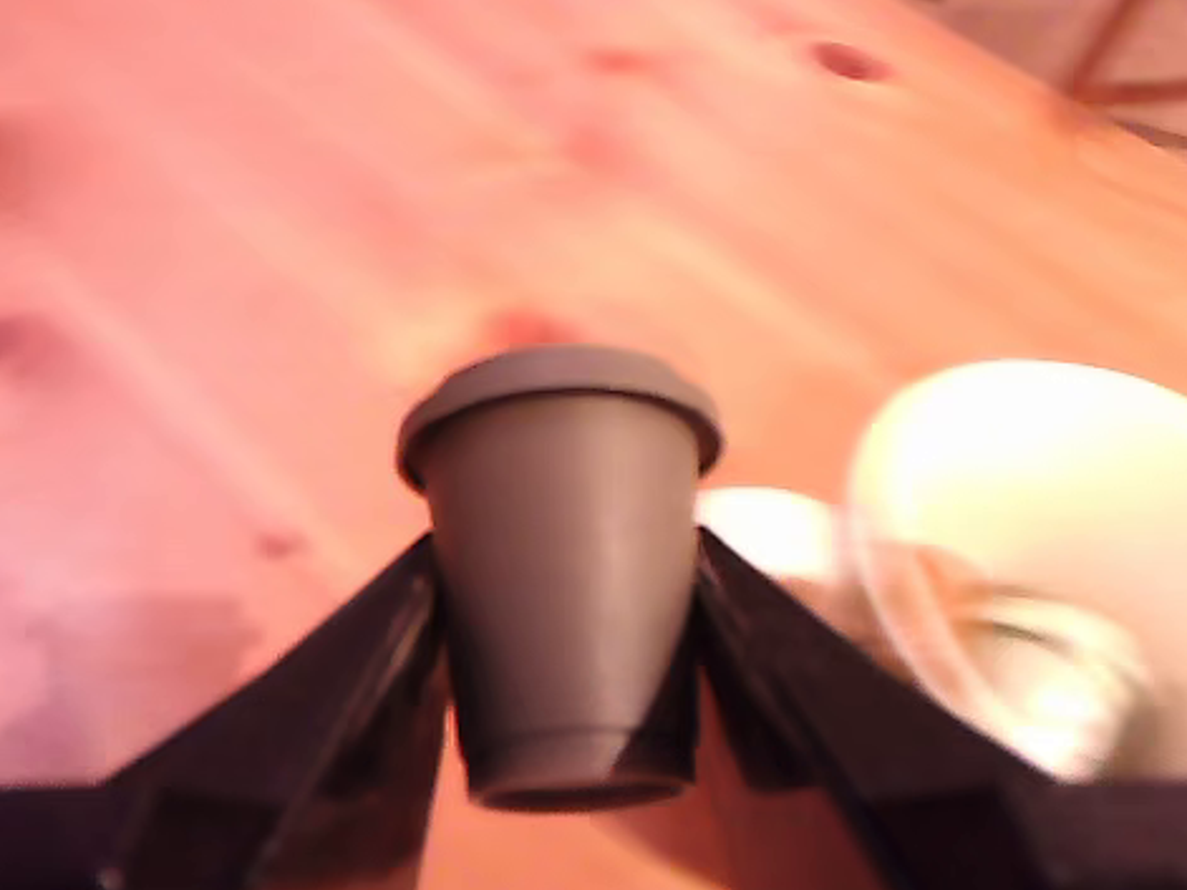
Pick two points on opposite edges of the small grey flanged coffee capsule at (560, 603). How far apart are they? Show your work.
Physical size ≈ 4.5 cm
Edge pixels: (560, 346), (560, 810)
Apparent size = 810 − 346 = 464 px
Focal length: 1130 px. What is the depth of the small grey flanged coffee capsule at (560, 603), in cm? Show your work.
Depth = focal length × physical size ÷ apparent size = 1130 × 4.5 ÷ 464 = 11.0 cm
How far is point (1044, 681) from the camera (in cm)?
20.2
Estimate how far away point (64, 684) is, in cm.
20.9
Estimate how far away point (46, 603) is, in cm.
21.9
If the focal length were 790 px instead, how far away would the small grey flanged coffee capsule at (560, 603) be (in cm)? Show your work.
Depth = focal length × physical size ÷ apparent size = 790 × 4.5 ÷ 464 = 7.7 cm
